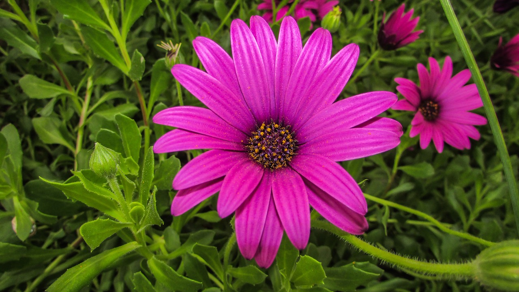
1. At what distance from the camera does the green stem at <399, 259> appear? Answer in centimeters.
Maybe 10.1 cm.
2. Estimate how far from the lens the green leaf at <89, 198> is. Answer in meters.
0.103 m, roughly.
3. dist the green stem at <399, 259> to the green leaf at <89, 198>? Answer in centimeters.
Straight line: 8.3 cm.
